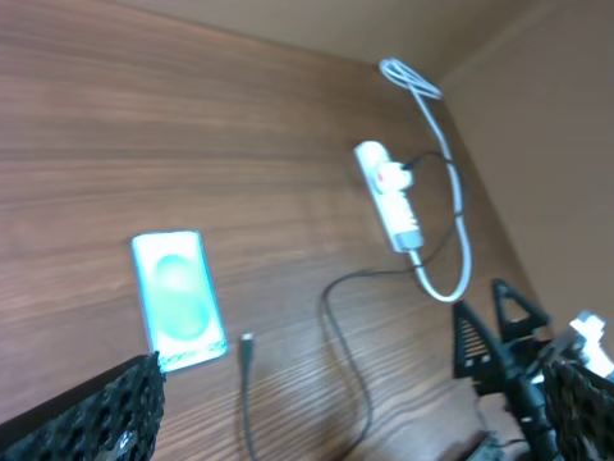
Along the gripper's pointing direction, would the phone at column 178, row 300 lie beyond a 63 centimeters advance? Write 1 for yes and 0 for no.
0
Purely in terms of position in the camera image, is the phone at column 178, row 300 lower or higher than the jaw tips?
The phone at column 178, row 300 is higher in the camera image.
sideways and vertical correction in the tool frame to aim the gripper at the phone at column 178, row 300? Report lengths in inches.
In the gripper's frame, pointing the fingers straight at the phone at column 178, row 300 calls for a shift of 8 inches left and 7 inches down.
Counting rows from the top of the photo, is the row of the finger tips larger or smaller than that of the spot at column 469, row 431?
The row number is smaller for the finger tips.
